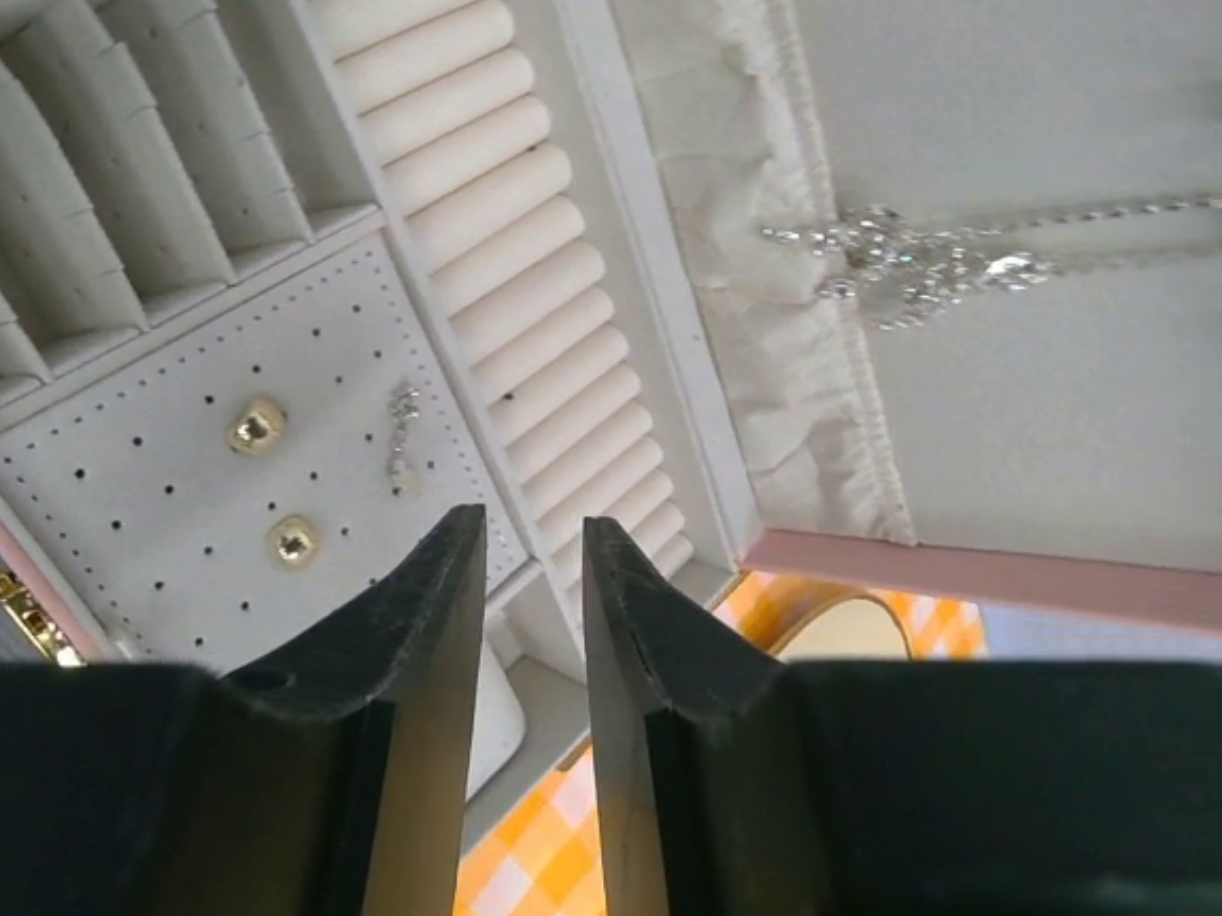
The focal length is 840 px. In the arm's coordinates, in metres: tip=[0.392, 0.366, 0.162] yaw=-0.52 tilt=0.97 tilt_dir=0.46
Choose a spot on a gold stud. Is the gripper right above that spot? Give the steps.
Gold stud: pixel (260, 426)
Spot straight below the gripper: (359, 479)
Gap right in the picture ~ -0.025 m
Gap up in the picture ~ 0.015 m
Picture right, in the arm's axes = (cos(yaw), sin(yaw)) = (cos(-0.52), sin(-0.52)) = (0.868, -0.497)
Picture up, in the arm's axes = (-sin(yaw), cos(yaw)) = (0.497, 0.868)
Move = gap right * picture right + gap up * picture up = -0.025 * (0.868, -0.497) + 0.015 * (0.497, 0.868) = (-0.014, 0.025) m
New position = tip + move = (0.392, 0.366) + (-0.014, 0.025) = (0.378, 0.391) m
Distance to move = sqrt((-0.014)**2 + 0.025**2) = 0.029 m
Lined up (within 0.02 m)? 0.029 >= 0.02, so no
